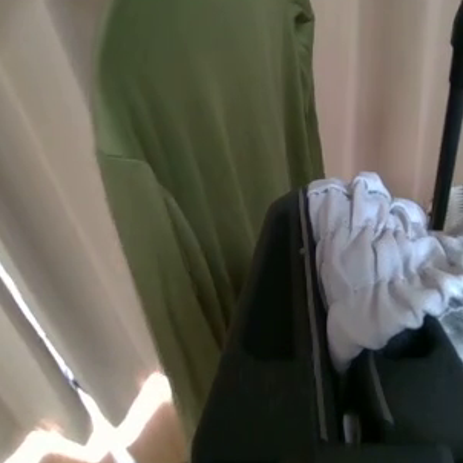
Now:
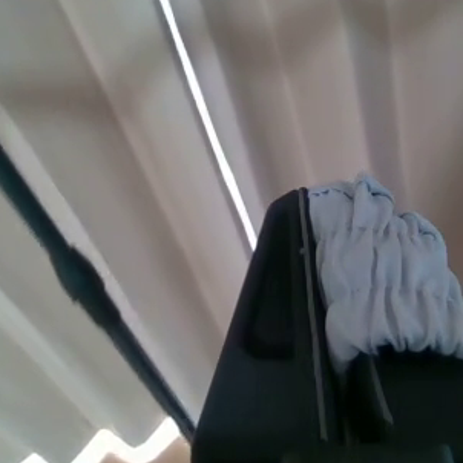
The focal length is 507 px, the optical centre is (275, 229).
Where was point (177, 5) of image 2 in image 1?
out of view
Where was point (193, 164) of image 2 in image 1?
out of view
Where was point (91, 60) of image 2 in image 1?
out of view
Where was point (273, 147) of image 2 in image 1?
out of view
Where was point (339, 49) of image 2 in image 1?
[42, 16]
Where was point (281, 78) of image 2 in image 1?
out of view
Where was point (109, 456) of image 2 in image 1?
out of view
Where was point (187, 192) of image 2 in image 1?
out of view
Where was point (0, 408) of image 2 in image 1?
out of view
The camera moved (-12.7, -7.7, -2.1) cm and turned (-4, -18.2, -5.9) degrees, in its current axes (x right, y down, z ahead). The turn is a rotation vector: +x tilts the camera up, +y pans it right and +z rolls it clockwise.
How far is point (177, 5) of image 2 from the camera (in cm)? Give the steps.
Same point in image 1: out of view, so can't triangulate
Depth by eye ≈ 54.7 cm
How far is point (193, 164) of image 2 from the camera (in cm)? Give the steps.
Same point in image 1: out of view, so can't triangulate
Depth by eye ≈ 69.7 cm
